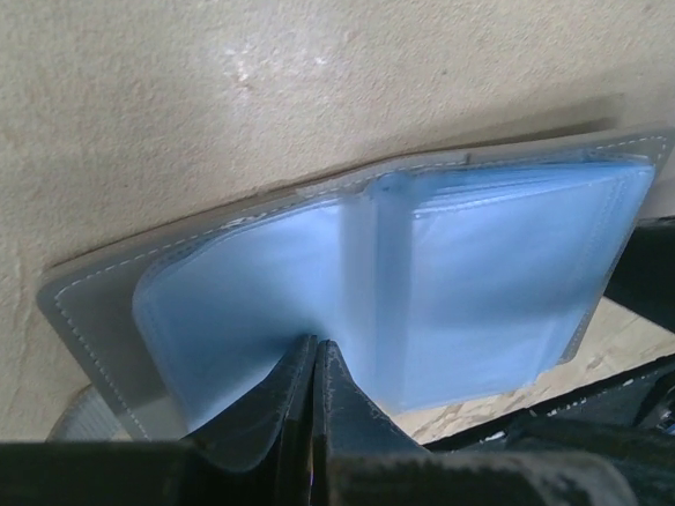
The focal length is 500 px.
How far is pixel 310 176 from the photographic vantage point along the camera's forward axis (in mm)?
115

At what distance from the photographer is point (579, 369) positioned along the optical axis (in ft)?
0.916

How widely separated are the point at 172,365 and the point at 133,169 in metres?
0.048

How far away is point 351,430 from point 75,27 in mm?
77

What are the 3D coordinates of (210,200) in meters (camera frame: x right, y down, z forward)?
(-0.027, -0.011, 0.108)

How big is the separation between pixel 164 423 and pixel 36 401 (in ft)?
0.107

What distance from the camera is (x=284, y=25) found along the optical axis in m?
0.092

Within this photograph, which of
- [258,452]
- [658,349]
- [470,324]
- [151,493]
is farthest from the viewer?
[658,349]

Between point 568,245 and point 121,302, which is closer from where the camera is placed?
point 121,302

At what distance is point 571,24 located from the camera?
12.0 cm

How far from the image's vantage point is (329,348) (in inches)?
5.15

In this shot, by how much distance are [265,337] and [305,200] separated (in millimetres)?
39

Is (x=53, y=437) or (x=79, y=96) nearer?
(x=79, y=96)

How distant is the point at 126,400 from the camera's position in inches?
4.99

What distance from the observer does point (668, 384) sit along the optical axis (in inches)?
14.39

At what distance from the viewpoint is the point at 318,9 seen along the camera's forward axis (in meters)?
0.093

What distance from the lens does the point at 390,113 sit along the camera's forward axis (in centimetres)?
11.4

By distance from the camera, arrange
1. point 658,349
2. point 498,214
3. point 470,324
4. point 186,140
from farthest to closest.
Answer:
point 658,349, point 470,324, point 498,214, point 186,140

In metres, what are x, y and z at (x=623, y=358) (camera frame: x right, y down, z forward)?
(0.178, 0.066, 0.303)

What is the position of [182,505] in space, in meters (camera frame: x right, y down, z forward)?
(-0.010, 0.017, 0.033)

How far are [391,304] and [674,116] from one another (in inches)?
4.59

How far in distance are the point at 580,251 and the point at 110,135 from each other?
11.9 cm

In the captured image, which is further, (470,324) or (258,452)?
(470,324)
